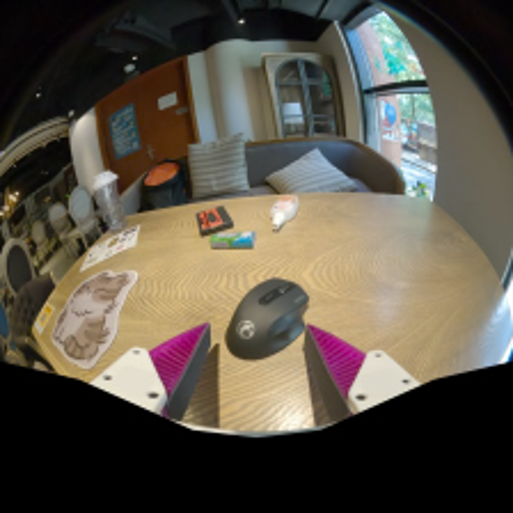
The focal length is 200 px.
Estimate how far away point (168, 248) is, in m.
0.429
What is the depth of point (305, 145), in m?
1.265
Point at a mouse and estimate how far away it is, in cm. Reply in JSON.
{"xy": [269, 319], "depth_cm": 20.5}
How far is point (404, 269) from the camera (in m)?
0.269
